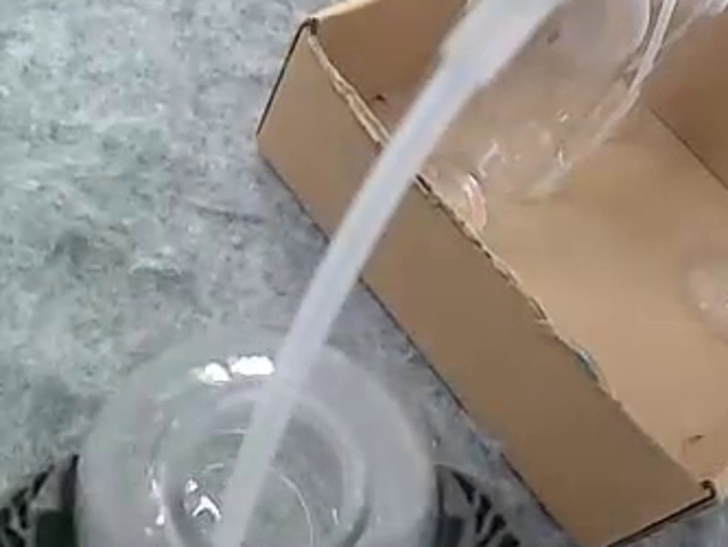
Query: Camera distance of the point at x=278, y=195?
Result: Close to 29.9 centimeters.
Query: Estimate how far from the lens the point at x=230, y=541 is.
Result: It's 11.8 centimeters away.
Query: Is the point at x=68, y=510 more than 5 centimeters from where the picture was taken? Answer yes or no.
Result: yes
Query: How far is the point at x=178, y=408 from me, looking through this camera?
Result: Roughly 12.3 centimeters from the viewpoint.
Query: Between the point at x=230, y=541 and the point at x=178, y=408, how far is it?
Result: Looks like 1.8 centimeters.
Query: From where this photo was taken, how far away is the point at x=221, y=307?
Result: The camera is 26.6 centimeters from the point at x=221, y=307.
